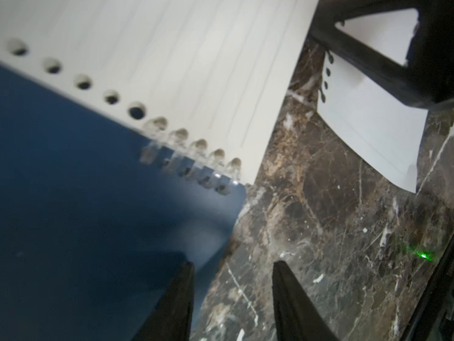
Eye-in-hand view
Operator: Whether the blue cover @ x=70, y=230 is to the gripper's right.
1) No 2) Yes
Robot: 1
